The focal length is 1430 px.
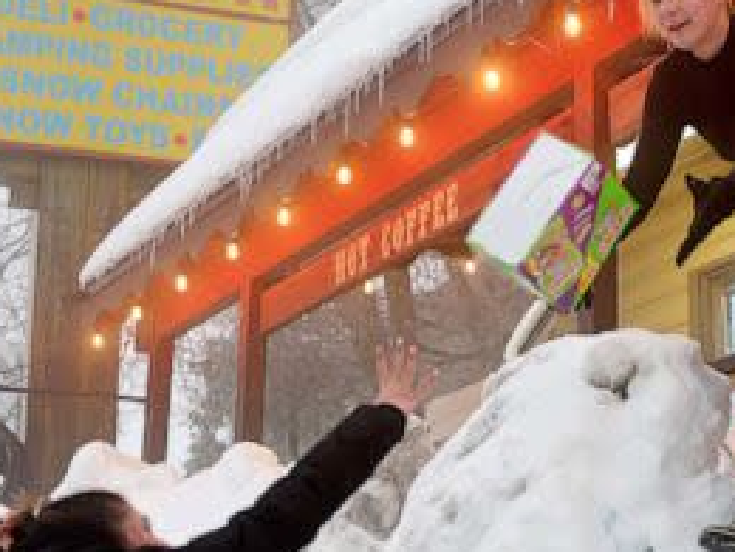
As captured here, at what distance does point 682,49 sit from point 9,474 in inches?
464

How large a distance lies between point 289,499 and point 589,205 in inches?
54.2

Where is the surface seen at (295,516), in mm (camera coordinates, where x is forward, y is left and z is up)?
(2629, 130, -438)

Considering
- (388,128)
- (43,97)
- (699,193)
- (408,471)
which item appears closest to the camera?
(699,193)

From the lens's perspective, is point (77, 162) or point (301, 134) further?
point (77, 162)

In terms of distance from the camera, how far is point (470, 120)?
9165 mm

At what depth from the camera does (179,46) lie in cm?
1573

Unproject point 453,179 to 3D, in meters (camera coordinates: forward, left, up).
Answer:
(9.78, -0.59, 0.65)

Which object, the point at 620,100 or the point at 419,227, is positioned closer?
the point at 620,100

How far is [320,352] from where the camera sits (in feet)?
70.0

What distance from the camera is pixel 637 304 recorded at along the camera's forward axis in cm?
1087

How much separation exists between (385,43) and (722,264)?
3.33m

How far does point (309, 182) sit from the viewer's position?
9176 mm

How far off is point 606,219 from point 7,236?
19224mm

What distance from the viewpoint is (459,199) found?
31.7 feet

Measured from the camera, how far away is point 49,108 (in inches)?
594

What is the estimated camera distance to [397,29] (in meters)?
7.66

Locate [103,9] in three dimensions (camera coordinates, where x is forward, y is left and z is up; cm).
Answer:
(1549, 272, 276)

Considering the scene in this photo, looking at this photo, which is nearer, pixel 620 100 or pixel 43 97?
pixel 620 100

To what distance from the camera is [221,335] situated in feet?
79.6

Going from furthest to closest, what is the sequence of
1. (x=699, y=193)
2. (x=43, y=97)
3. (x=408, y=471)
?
1. (x=43, y=97)
2. (x=408, y=471)
3. (x=699, y=193)

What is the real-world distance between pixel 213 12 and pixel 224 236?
20.6 feet

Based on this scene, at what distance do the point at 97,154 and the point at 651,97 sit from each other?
465 inches
